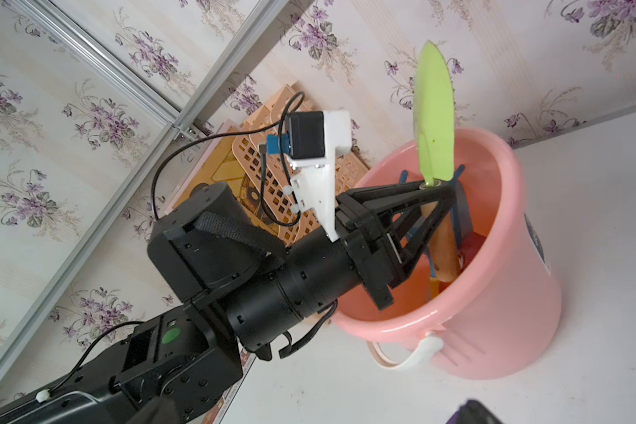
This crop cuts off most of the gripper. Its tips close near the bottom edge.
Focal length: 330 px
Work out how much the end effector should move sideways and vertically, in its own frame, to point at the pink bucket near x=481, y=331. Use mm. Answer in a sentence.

To line the gripper up with the pink bucket near x=481, y=331 in its own frame, it should move 143 mm right and 110 mm down.

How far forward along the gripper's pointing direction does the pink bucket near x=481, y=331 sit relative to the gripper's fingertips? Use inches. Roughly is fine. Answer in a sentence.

Along the tool axis, the pink bucket near x=481, y=331 sits beyond the tool tip by 6 in.

